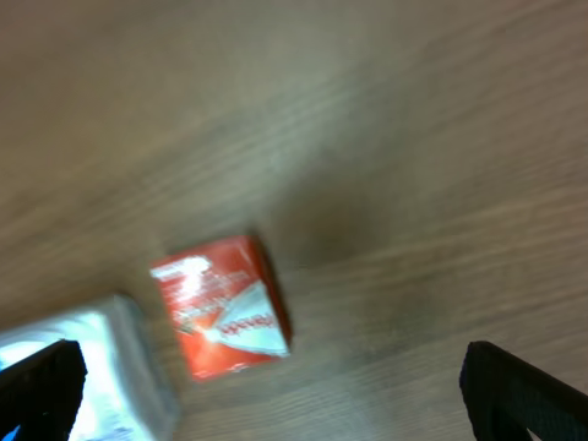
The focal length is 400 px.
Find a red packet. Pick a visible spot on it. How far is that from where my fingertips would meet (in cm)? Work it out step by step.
Where the fingertips would meet: at (266, 364), depth ~ 9.5 cm
Red packet: at (214, 283), depth ~ 26.5 cm
Ahead = object depth - fingertip depth = 26.5 - 9.5 = 17.0 cm
Right of the fingertips ~ -3.5 cm
Down from the fingertips ~ 0.8 cm
Straight-line distance = sqrt(ahead**2 + right**2 + down**2) = sqrt(17.0**2 + (-3.5)**2 + 0.8**2) = 17.4 cm
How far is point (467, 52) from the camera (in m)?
0.259
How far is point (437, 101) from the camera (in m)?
0.265
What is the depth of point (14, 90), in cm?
29.6
